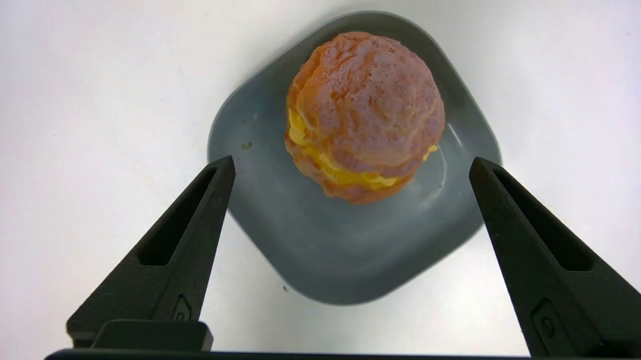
(1) width of the dish in millimeters?
Solution: 153 millimeters
(2) Between the dish and the cream puff, what's closest to the camera?
Solution: the cream puff
